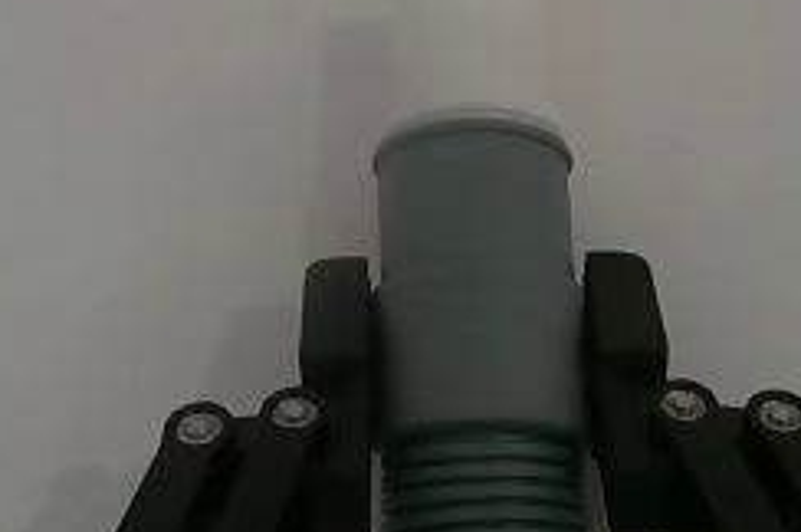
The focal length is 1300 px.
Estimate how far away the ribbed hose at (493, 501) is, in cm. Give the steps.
Actual size ~ 2.1 cm
Edge pixels: (387, 505), (584, 498)
Size in pixels = sqrt((584 - 387)**2 + (505 - 498)**2) = 197 px
Distance from the camera = focal length * actual size / size in pixels = 1300 * 2.1 / 197 = 13.9 cm
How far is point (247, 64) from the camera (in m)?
0.149
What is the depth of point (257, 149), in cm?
14.6
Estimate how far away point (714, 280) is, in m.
0.139
